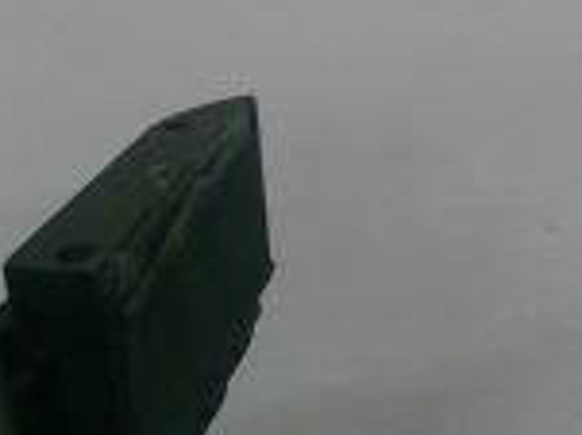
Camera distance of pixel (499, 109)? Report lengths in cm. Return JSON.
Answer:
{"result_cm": 16.4}
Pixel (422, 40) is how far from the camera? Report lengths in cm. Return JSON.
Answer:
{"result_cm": 17.7}
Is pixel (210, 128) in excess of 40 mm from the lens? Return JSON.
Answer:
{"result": true}
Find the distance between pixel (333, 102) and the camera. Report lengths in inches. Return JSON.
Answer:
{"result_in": 6.7}
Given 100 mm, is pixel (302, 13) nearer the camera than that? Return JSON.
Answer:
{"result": false}
